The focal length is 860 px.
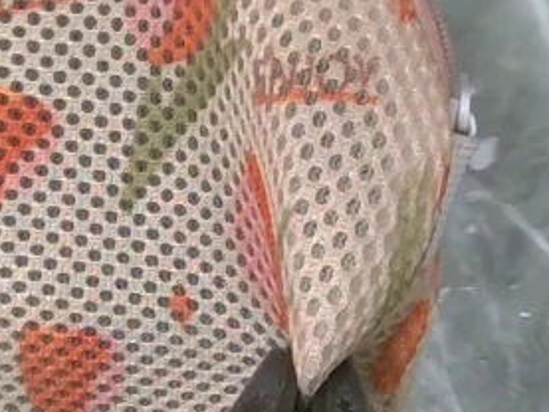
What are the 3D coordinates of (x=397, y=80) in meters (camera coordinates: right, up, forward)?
(0.018, 0.018, 0.125)

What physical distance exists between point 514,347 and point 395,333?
8.5 centimetres

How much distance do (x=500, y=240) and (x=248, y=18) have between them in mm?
103

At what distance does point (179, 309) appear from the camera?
0.514 feet

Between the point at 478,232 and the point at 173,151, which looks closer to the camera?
the point at 173,151

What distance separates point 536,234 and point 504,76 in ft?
0.13

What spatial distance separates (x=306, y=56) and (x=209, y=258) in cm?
4.4

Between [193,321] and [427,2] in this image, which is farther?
[193,321]

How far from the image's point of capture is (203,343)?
0.16m

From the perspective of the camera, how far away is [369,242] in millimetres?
122

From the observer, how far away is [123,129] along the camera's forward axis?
153mm

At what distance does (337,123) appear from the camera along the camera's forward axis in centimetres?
12.3

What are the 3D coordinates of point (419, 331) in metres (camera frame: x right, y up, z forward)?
(0.025, -0.022, 0.146)

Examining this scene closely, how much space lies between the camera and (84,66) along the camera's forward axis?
0.15m

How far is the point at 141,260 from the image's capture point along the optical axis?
0.508ft

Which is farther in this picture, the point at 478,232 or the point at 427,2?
the point at 478,232

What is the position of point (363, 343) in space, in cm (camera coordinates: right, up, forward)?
(1.4, -2.1, 12.7)

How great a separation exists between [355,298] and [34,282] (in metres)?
0.07

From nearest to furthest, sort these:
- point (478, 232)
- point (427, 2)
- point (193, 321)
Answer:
point (427, 2), point (193, 321), point (478, 232)

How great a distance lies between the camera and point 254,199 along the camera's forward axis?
0.455 ft

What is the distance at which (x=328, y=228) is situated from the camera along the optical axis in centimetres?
12.2

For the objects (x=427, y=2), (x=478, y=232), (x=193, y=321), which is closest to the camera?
(x=427, y=2)
